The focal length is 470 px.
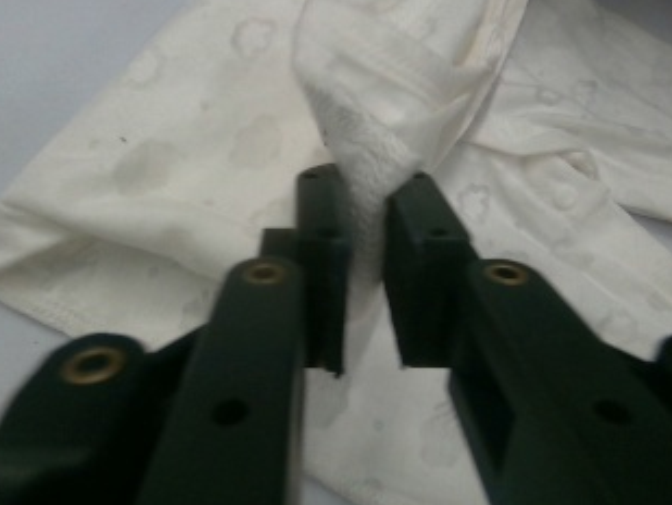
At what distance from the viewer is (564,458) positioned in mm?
46

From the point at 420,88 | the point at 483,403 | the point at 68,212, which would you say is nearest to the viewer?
the point at 483,403

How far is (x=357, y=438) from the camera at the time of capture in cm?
14.1

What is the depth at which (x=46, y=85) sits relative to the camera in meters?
0.16

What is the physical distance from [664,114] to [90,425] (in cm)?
28.3

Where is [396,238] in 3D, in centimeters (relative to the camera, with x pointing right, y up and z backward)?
(1.2, 0.3, -9.0)

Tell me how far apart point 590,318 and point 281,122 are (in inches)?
5.27

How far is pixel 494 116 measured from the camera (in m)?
0.21

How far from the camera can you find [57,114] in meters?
0.16

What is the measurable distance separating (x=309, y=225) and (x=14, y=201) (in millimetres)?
112

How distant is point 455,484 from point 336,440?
3.9 cm

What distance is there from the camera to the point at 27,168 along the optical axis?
0.487ft

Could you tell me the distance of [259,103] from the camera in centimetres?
17.5

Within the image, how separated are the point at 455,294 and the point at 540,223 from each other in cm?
13.0

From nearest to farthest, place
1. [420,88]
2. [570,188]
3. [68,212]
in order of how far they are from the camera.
1. [420,88]
2. [68,212]
3. [570,188]

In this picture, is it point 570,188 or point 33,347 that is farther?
point 570,188

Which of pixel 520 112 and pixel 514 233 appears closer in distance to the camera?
pixel 514 233

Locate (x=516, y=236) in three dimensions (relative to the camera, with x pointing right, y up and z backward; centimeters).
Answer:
(6.9, 0.6, -18.2)

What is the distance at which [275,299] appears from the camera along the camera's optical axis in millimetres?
69

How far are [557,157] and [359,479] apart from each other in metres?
0.15

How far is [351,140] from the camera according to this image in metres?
0.10

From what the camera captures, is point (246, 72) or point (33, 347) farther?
point (246, 72)

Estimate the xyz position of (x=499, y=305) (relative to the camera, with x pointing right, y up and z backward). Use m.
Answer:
(0.023, -0.007, -0.067)
